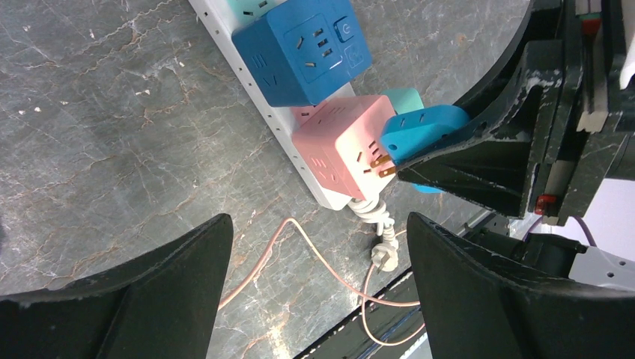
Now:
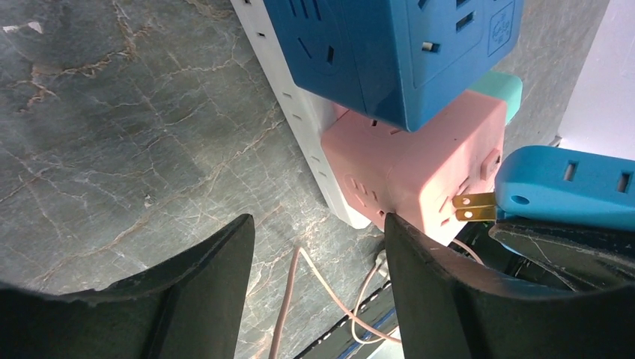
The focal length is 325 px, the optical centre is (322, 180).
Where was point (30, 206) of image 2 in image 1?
[137, 180]
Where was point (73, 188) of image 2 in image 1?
[157, 172]
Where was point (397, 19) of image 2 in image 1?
[287, 54]
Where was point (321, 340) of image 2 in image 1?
[336, 331]
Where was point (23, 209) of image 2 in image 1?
[134, 182]
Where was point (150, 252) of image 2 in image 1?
[196, 218]
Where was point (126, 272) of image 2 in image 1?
[183, 231]
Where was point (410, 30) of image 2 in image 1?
[295, 58]
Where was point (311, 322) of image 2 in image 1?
[322, 308]
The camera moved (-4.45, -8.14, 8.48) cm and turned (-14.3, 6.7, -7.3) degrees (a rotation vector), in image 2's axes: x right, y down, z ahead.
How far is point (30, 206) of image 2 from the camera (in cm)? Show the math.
In image 1: (137, 180)
Lens distortion: small
Without the rotation = (137, 180) rotated by (14.3, -6.7, 7.3) degrees = (80, 64)
Parallax in y = 64 - 206 = -142 px
Pixels from centre = 64 - 180 = -116 px
Depth = (focal length * move down - pixels from centre * move ahead) / parallax = (325 * (-8.14) - (-116) * 8.48) / (-142) = (-2645.5 - (-983.68)) / (-142) = -1661.82 / (-142) = 11.7 cm
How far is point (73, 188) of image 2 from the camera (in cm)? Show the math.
In image 1: (157, 172)
Lens distortion: small
Without the rotation = (157, 172) rotated by (14.3, -6.7, 7.3) degrees = (104, 58)
Parallax in y = 58 - 188 = -130 px
Pixels from centre = 58 - 180 = -122 px
Depth = (focal length * move down - pixels from centre * move ahead) / parallax = (325 * (-8.14) - (-122) * 8.48) / (-130) = (-2645.5 - (-1034.56)) / (-130) = -1610.94 / (-130) = 12.4 cm
